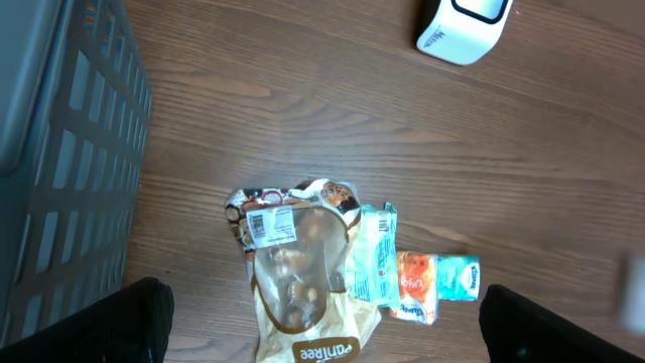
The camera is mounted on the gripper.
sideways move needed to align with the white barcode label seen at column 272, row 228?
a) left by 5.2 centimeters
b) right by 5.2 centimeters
a) left by 5.2 centimeters
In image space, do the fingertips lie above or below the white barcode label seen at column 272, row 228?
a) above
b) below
b) below
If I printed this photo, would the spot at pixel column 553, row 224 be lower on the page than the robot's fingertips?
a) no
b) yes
a) no
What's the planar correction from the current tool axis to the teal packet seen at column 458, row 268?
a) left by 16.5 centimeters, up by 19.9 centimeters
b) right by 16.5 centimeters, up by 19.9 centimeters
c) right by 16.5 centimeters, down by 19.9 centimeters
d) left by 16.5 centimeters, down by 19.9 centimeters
c) right by 16.5 centimeters, down by 19.9 centimeters
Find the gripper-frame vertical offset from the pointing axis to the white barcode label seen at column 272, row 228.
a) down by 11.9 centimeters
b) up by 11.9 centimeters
a) down by 11.9 centimeters
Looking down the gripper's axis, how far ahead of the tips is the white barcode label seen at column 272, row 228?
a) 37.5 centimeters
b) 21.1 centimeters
b) 21.1 centimeters
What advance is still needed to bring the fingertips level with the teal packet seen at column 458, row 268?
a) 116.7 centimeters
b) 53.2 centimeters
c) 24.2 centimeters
c) 24.2 centimeters
